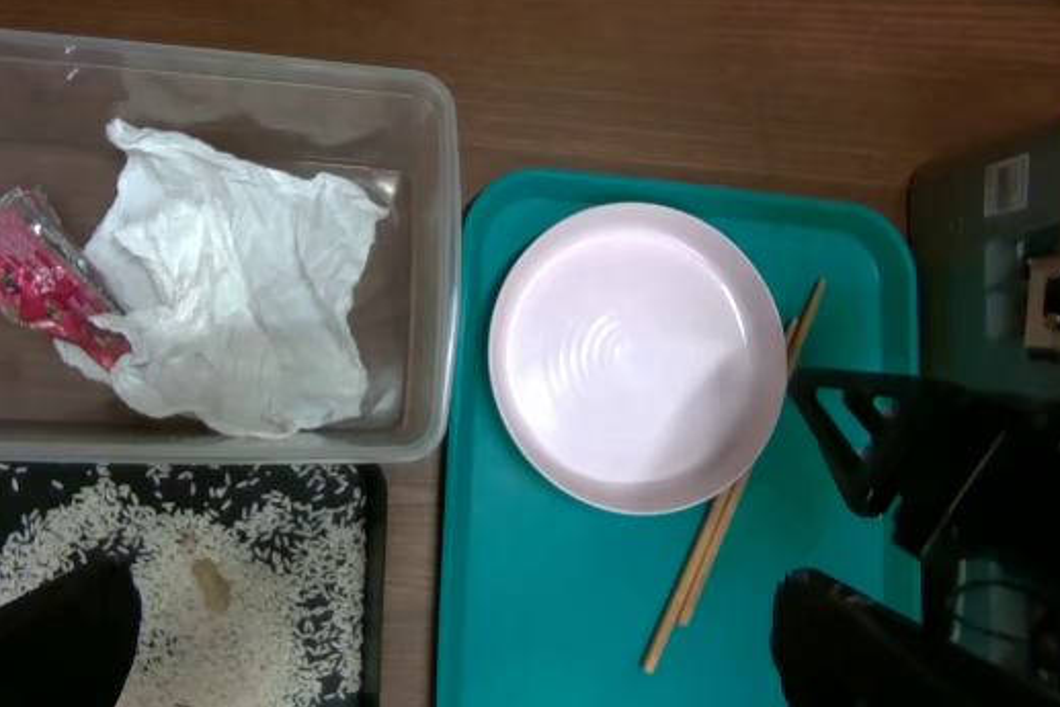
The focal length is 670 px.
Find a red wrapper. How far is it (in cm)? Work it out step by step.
Pixel: (13, 255)
Edges: (2, 313), (82, 259)
Size in pixels = √((82 − 2)² + (313 − 259)²) = 97 px
Physical size ≈ 4.8 cm
Depth = focal length × physical size / size in pixels = 670 × 4.8 / 97 = 33.2 cm
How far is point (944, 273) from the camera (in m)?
0.43
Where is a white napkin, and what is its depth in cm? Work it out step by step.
Pixel: (226, 251)
Edges: (87, 256), (344, 318)
Size in pixels = √((344 − 87)² + (318 − 256)²) = 264 px
Physical size ≈ 14.6 cm
Depth = focal length × physical size / size in pixels = 670 × 14.6 / 264 = 37.1 cm
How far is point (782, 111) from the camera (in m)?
0.46
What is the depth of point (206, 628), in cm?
36.5
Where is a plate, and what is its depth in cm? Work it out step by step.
Pixel: (636, 343)
Edges: (638, 203), (638, 513)
Size in pixels = 513 − 203 = 310 px
Physical size ≈ 18.8 cm
Depth = focal length × physical size / size in pixels = 670 × 18.8 / 310 = 40.6 cm
